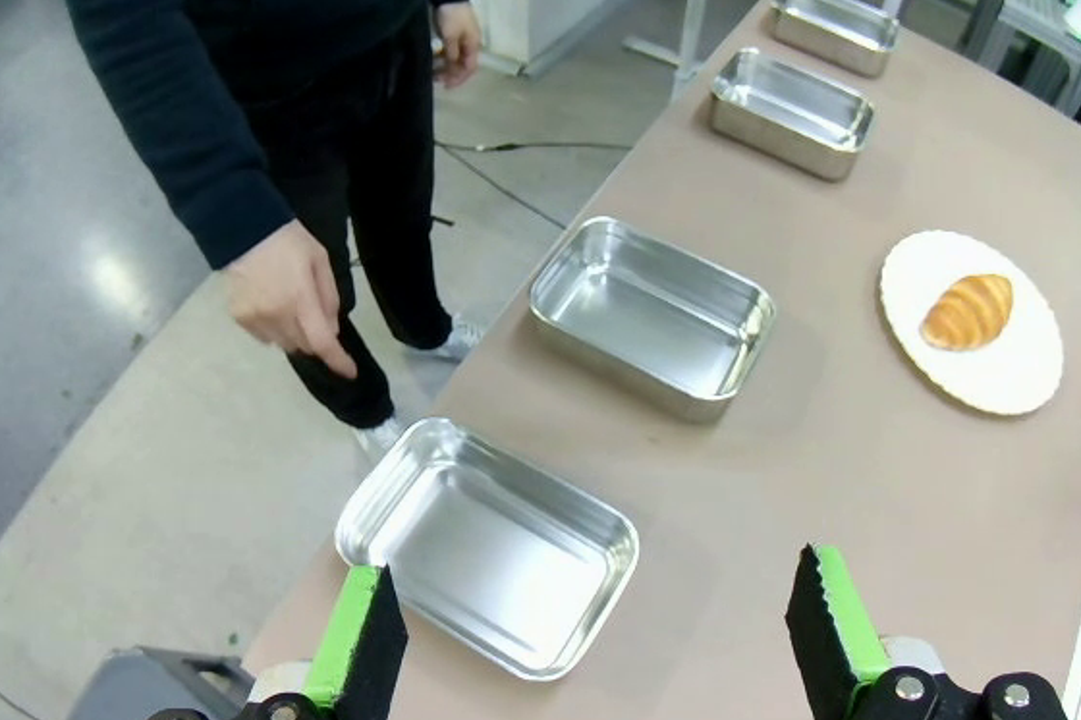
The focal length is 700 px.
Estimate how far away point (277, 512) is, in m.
1.46
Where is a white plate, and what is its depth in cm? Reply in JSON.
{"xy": [1010, 377], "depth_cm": 57.9}
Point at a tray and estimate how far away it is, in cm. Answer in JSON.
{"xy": [508, 556], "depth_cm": 50.0}
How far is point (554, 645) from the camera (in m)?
0.47
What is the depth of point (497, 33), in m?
2.15
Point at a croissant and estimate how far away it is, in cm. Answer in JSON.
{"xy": [971, 311], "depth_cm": 58.2}
